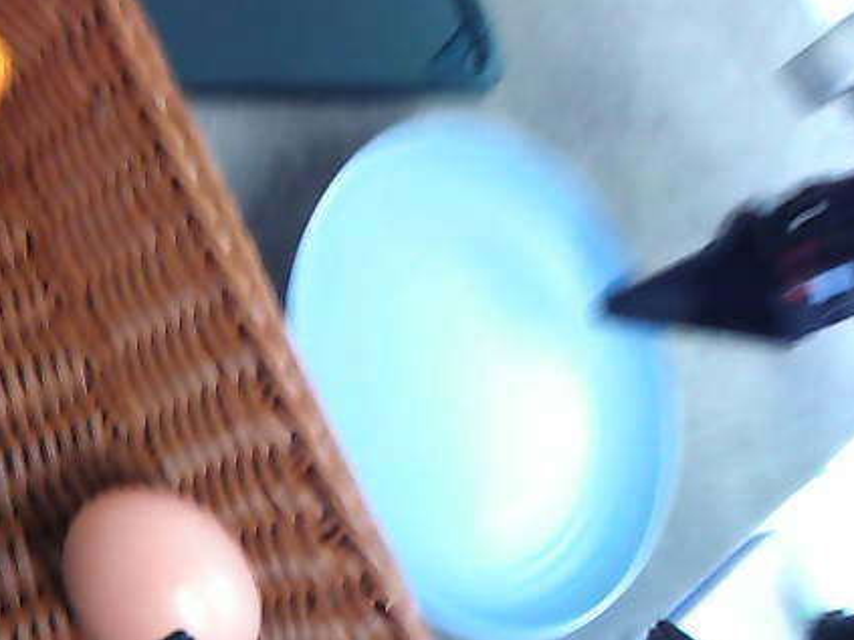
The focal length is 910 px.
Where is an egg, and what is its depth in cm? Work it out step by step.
Position in the image: (162, 582)
Edges: (63, 557), (261, 615)
Size in the image = sqrt((261 - 63)^2 + (615 - 557)^2) = 206 px
True size ≈ 5.3 cm
Distance = focal length * true size / size in the image = 910 * 5.3 / 206 = 23.4 cm
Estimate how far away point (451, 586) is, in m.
0.354
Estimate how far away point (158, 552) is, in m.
0.234
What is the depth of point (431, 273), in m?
0.403
